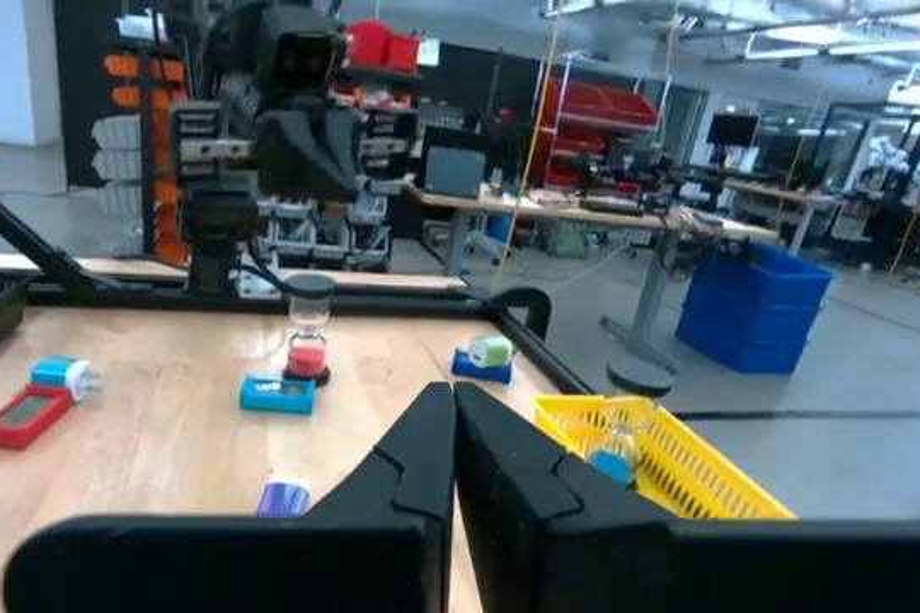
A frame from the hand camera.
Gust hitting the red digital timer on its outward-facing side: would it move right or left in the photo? Right.
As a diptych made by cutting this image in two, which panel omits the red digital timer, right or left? Right.
